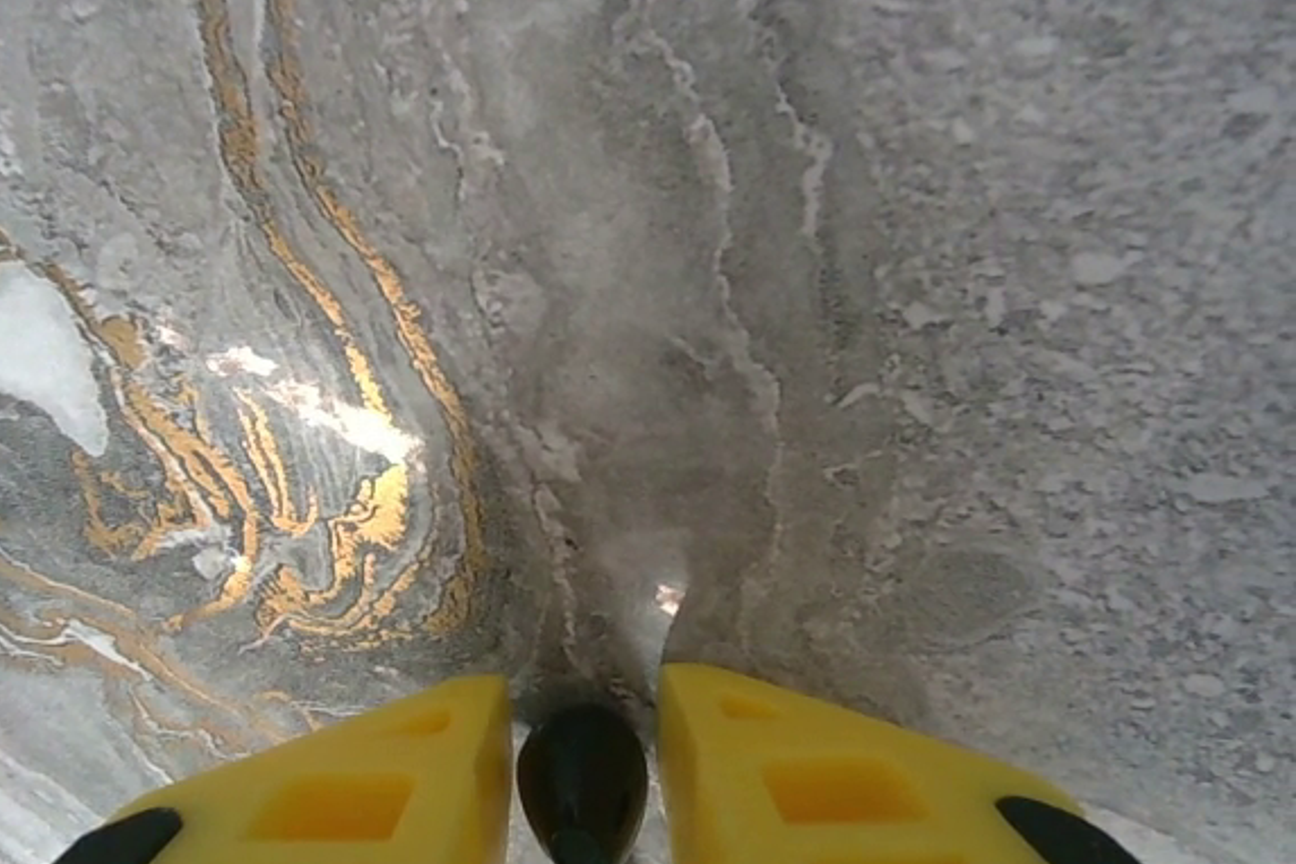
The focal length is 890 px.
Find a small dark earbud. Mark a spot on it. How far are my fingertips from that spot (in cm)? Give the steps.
Where the fingertips would meet: pixel (585, 708), depth ≈ 9.3 cm
Small dark earbud: pixel (580, 792), depth ≈ 8.6 cm
Ahead = object depth - fingertip depth = 8.6 - 9.3 = -0.7 cm
Right of the fingertips ≈ -0.1 cm
Down from the fingertips ≈ 0.5 cm
Distance = sqrt(ahead^2 + right^2 + down^2) = sqrt((-0.7)^2 + (-0.1)^2 + 0.5^2) = 0.9 cm
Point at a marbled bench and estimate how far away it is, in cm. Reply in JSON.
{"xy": [869, 168], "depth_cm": 7.0}
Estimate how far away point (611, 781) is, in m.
0.09
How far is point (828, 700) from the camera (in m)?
0.09
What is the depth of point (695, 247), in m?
0.07
